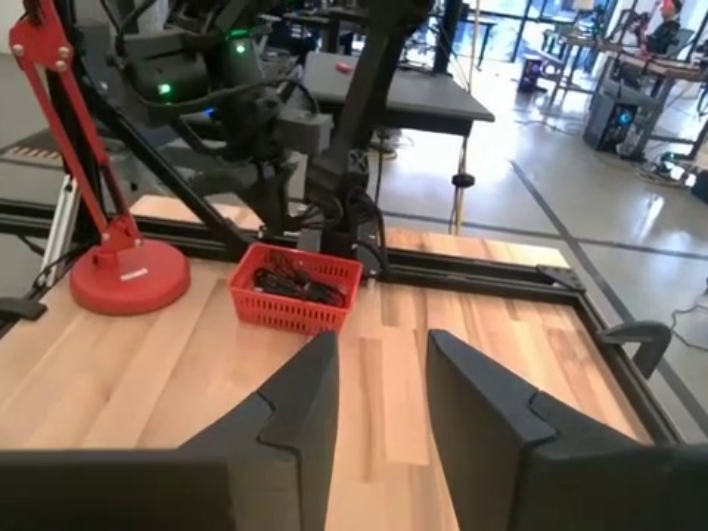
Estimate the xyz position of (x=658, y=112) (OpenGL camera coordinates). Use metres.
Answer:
(2.747, 1.378, -4.365)

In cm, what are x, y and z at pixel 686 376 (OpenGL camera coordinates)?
(136.6, -45.8, -198.4)

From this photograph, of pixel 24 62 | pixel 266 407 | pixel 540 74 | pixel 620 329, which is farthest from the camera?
pixel 540 74

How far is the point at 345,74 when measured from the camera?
50.35 inches

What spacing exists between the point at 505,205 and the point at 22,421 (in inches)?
126.92

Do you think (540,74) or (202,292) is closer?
(202,292)

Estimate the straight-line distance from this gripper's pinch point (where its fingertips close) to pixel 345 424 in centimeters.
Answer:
39.6

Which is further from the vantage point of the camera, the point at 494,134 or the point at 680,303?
the point at 494,134

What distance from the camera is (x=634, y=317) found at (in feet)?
7.594

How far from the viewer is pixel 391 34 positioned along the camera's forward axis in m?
0.578

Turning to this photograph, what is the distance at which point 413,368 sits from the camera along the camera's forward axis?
56.3cm

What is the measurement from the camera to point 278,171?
500mm

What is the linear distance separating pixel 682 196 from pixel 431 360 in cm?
468.7

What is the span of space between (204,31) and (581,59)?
600.1 cm

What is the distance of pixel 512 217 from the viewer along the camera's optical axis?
3.153 metres

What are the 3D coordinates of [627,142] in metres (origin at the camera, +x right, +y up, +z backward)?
(2.556, 1.152, -4.520)

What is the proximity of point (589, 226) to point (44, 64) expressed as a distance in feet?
10.809

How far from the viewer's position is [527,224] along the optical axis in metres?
3.087

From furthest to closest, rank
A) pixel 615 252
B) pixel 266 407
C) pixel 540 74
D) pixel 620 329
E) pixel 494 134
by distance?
pixel 540 74
pixel 494 134
pixel 615 252
pixel 620 329
pixel 266 407

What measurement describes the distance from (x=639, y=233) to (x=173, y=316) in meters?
3.363

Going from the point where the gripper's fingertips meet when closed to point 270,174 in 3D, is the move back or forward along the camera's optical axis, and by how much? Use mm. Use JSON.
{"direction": "forward", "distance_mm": 380}

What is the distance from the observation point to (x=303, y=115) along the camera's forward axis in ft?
1.535

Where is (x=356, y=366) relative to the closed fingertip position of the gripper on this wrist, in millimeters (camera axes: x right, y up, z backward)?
(-6, -97, -442)

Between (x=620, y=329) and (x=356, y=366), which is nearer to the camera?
(x=356, y=366)

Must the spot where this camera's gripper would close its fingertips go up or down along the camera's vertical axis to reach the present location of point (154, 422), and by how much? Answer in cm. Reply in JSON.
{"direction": "down", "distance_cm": 13.0}

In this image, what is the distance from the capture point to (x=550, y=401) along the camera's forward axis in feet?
0.239

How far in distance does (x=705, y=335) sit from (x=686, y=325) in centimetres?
8.6
